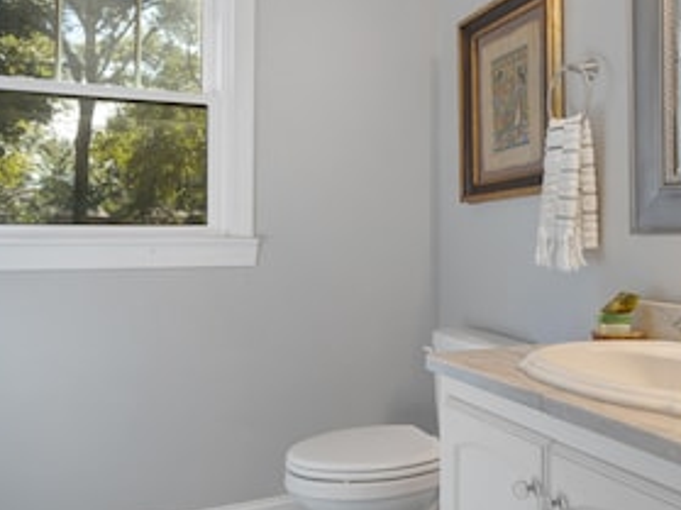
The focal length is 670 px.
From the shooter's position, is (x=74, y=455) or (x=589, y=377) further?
(x=74, y=455)

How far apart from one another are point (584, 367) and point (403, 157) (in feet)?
4.66

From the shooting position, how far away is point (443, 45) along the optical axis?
99.2 inches

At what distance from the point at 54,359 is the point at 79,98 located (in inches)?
32.2

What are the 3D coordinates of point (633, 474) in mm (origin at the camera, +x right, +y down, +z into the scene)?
(405, 302, 874)

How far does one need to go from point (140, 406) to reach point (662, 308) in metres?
1.63

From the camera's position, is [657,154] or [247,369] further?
[247,369]

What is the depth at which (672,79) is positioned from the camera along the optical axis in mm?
1433

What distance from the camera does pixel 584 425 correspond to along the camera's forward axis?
3.13 feet

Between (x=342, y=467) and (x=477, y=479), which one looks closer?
(x=477, y=479)

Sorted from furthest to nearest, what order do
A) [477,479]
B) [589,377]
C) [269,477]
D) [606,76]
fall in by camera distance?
[269,477] > [606,76] > [477,479] > [589,377]

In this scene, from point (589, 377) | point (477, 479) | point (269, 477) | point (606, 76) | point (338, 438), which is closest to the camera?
point (589, 377)

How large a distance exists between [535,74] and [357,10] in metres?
0.81

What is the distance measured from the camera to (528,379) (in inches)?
45.0

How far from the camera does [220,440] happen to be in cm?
236

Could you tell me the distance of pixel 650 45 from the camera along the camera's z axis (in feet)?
4.87

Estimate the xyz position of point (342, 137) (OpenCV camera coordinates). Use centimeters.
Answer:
(3, -43, 245)

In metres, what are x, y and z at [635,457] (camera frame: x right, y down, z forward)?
(0.41, 0.28, 0.87)

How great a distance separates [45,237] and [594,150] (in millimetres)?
1634

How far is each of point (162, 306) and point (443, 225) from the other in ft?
3.35

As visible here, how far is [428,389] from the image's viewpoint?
255 centimetres

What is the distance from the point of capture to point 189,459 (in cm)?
233

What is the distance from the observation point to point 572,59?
1.79 m
